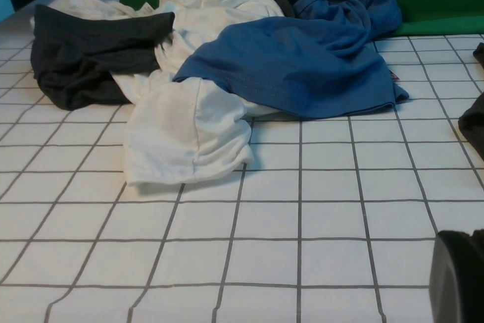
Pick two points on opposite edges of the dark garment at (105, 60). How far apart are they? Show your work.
Actual span: about 15.1 cm
Edge pixels: (30, 56), (157, 63)
Span in pixels = sqrt((157 - 30)^2 + (63 - 56)^2) = 127 px
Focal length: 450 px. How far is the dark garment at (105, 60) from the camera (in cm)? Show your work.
Distance from the camera = focal length * actual span / span in pixels = 450 * 15.1 / 127 = 53.5 cm
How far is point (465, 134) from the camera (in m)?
0.414
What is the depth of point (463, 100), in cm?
47.7
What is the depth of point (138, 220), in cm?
34.4
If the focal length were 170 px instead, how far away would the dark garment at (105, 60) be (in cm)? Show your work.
Distance from the camera = focal length * actual span / span in pixels = 170 * 15.1 / 127 = 20.2 cm
